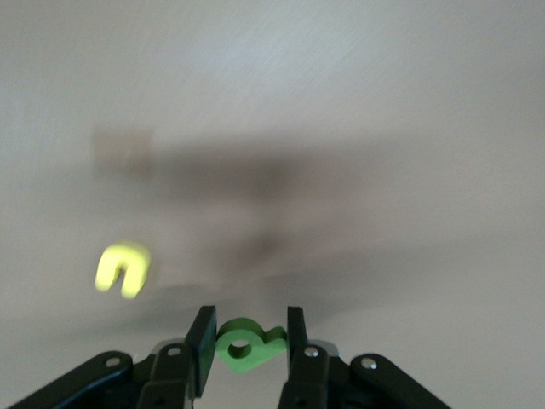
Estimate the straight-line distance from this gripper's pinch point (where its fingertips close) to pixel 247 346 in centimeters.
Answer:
1.0

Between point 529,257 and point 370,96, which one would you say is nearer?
point 370,96

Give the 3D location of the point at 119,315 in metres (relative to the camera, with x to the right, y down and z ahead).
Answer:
(-0.088, 0.063, 0.187)

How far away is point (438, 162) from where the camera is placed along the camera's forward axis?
0.534 ft

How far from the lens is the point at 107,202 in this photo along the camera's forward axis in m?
0.17

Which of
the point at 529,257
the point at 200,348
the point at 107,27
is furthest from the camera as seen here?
the point at 529,257

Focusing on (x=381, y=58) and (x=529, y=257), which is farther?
(x=529, y=257)

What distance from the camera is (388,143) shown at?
160 mm

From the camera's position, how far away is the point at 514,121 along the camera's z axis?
15.7 centimetres

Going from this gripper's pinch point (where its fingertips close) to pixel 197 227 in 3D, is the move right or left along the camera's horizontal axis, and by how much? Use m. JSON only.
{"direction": "left", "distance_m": 0.030}

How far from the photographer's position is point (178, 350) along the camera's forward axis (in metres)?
0.12

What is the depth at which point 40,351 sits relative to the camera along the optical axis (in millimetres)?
193

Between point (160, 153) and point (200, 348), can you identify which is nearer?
point (200, 348)

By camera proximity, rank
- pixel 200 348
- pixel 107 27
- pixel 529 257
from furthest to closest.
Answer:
1. pixel 529 257
2. pixel 107 27
3. pixel 200 348

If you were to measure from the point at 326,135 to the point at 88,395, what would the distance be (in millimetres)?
136

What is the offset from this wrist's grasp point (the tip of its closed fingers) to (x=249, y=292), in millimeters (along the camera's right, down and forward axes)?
(-3, -12, 19)

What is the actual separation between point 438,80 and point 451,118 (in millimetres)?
19

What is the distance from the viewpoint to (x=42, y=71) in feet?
0.49

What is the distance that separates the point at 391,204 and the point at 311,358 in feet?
0.30

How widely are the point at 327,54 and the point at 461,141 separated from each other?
0.254 ft

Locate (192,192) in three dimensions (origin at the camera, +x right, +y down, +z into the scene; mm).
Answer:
(-41, -7, 167)

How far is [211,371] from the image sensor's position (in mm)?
196

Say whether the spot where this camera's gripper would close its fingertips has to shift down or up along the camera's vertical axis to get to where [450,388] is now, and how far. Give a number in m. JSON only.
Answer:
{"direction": "down", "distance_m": 0.052}

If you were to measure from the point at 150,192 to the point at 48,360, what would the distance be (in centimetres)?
12.5

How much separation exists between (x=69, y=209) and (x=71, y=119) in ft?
0.15

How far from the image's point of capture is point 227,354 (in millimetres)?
156

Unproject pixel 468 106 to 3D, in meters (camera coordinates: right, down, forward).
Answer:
(0.092, -0.047, 0.156)
